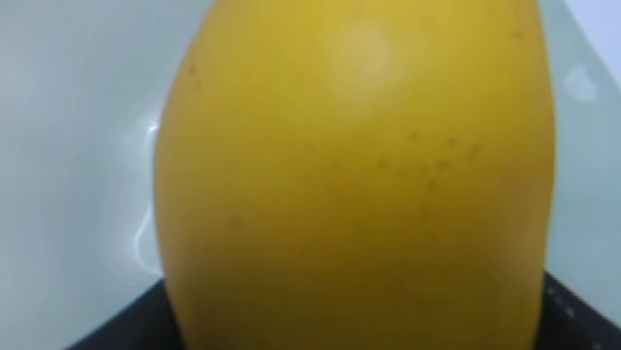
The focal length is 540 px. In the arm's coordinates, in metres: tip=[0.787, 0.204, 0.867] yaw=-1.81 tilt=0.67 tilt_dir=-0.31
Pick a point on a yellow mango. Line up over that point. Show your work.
Yellow mango: pixel (354, 154)
Going straight down, the gripper lands at: (357, 306)
Gap right in the image ≈ -0.004 m
Gap up in the image ≈ 0.017 m
Image right, in the arm's axes = (cos(yaw), sin(yaw)) = (cos(-1.81), sin(-1.81)) = (-0.237, -0.972)
Image up, in the arm's axes = (-sin(yaw), cos(yaw)) = (0.972, -0.237)
Move = gap right × image right + gap up × image up = -0.004 × (-0.237, -0.972) + 0.017 × (0.972, -0.237) = (0.017, 0.000) m
New position = tip + move = (0.787, 0.204) + (0.017, 0.000) = (0.804, 0.204) m
Length of the move = √(0.017² + 0.000²) = 0.017 m
Lined up before the move (within 0.02 m)? 0.017 < 0.02, so yes
